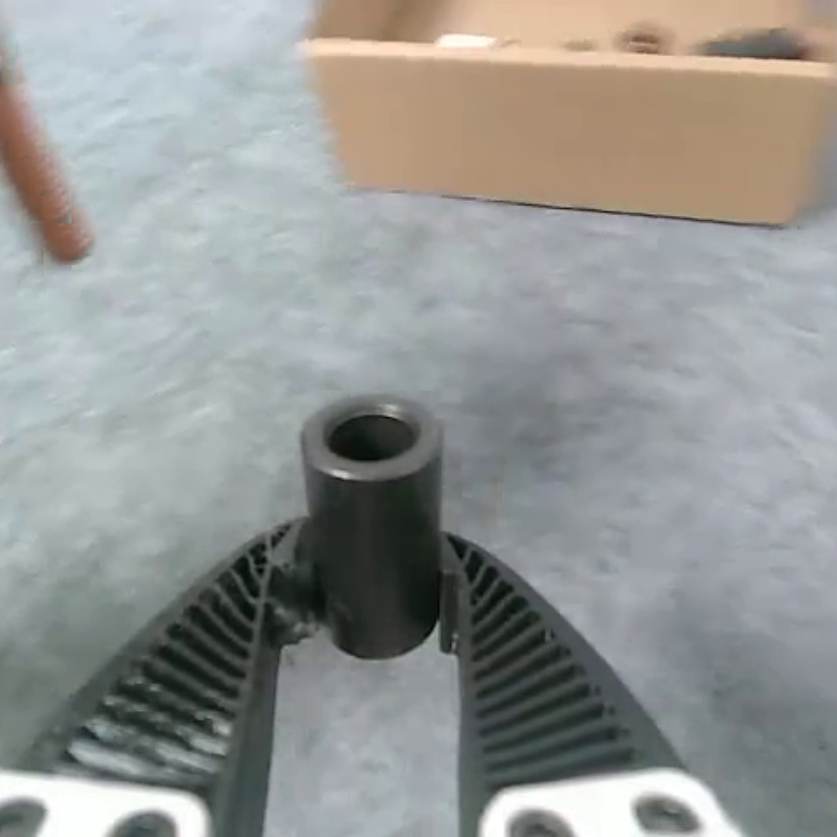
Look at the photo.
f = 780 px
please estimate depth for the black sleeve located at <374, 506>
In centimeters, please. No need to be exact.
Looks like 11 cm.
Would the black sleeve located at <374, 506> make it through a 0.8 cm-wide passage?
No
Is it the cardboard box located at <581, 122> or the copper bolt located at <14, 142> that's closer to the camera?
That would be the copper bolt.
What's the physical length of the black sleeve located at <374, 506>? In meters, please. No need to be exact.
Around 0.04 m long.
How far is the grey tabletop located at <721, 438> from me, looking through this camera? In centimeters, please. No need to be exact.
26 cm, roughly.
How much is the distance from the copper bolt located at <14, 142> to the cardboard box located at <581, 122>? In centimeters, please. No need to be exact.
Close to 21 cm.
